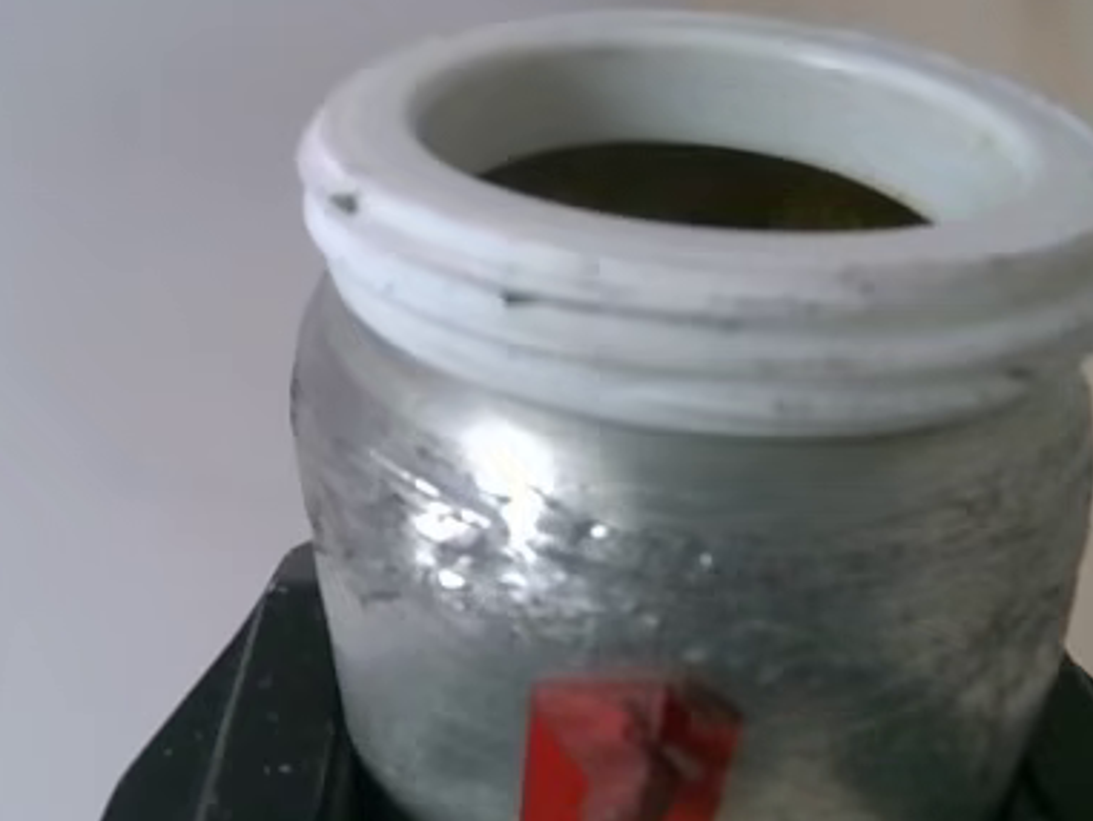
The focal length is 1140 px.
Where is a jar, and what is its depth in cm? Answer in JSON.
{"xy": [695, 437], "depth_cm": 5.2}
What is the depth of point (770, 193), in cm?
6.8
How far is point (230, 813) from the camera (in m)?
0.061
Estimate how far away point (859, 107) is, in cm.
6.4
